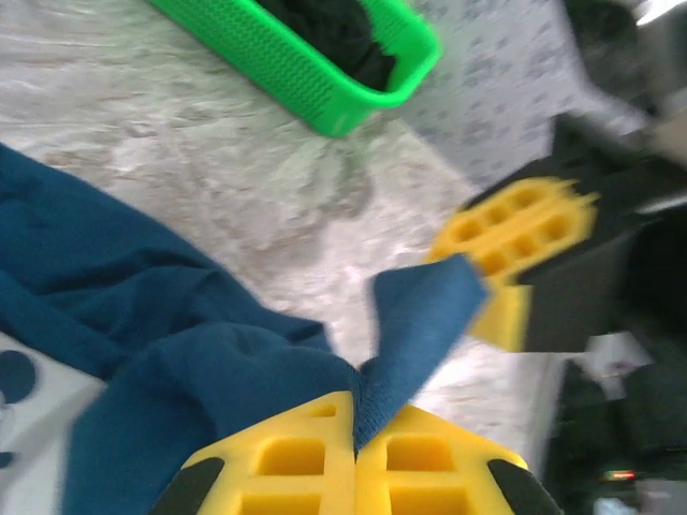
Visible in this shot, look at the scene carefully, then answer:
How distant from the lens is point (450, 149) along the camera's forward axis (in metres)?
0.68

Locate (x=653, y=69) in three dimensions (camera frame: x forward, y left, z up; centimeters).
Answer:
(11.7, -8.6, 5.3)

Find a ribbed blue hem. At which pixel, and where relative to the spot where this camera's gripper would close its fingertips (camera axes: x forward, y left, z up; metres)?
[413,333], offset (-0.006, -0.012, 0.020)

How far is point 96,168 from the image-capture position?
0.35 meters

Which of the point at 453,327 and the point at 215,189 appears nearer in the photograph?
the point at 453,327

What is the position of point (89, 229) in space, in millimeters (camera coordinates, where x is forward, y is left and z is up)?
(312, 194, 22)

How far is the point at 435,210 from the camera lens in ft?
1.78

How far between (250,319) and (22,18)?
0.36m

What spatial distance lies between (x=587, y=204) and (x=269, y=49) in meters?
0.40

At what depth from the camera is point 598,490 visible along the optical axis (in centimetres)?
42.4

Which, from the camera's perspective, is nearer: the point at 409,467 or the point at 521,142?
the point at 409,467

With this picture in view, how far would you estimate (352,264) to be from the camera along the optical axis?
0.43 metres

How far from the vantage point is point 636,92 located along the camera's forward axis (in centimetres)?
12.7

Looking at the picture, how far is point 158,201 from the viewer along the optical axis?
366mm

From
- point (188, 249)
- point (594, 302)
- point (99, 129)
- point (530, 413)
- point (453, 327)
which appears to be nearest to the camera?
point (453, 327)

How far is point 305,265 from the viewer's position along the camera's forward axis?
40.4 centimetres

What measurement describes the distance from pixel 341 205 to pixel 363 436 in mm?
409

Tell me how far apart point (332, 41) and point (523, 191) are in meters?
0.37
